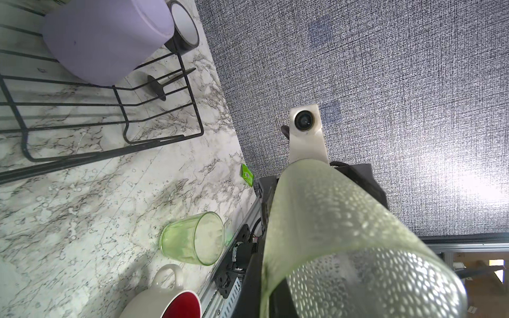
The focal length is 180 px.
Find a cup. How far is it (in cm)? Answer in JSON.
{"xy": [191, 240], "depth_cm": 27.6}
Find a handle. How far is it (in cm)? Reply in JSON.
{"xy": [158, 279], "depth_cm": 27.7}
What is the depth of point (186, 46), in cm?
41.0
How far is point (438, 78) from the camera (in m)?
0.50
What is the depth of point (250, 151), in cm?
73.0
